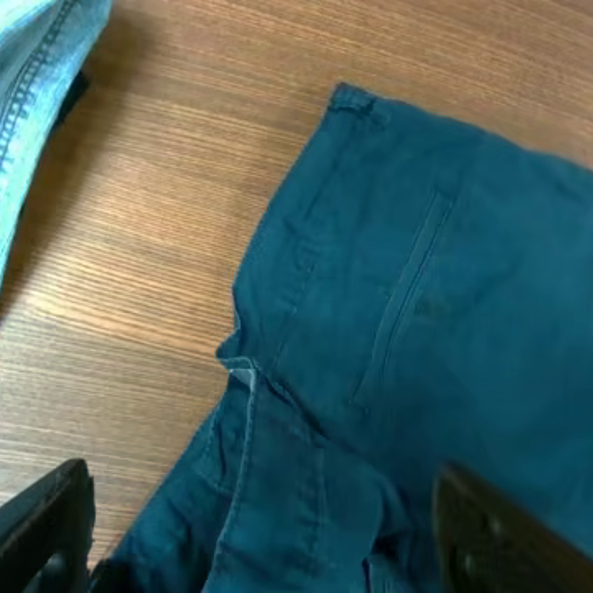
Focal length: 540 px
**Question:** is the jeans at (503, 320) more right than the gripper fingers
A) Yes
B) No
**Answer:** A

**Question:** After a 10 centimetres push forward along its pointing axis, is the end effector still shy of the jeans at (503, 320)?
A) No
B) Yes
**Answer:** B

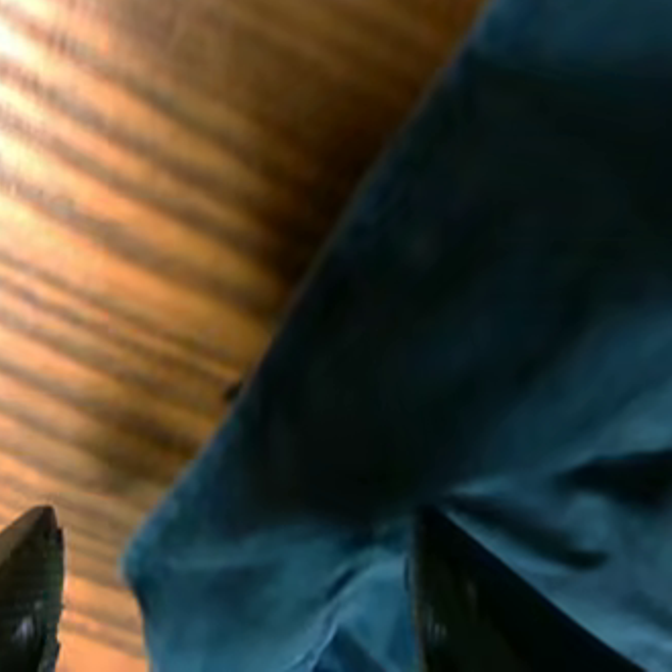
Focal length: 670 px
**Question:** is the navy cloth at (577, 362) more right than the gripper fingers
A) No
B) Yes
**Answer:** B

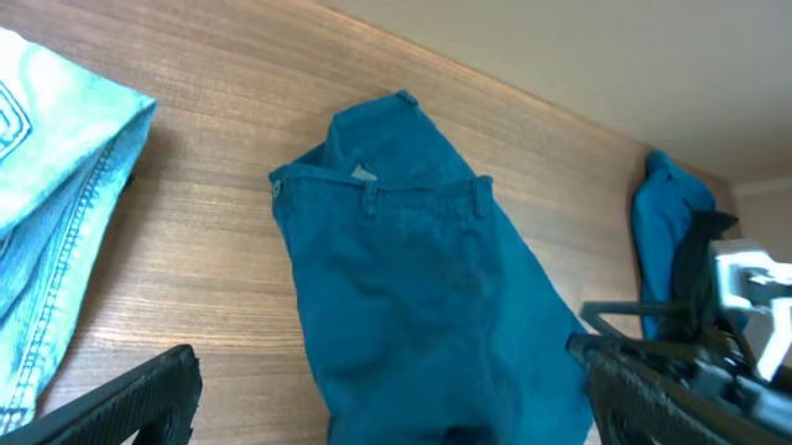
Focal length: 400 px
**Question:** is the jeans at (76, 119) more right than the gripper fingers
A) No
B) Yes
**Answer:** A

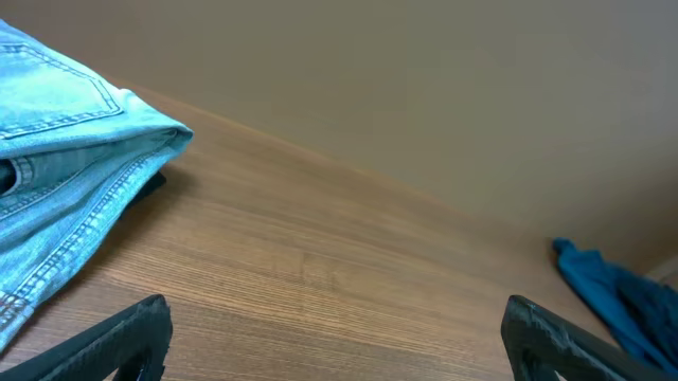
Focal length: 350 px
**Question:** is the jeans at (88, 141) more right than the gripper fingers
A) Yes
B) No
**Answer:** B

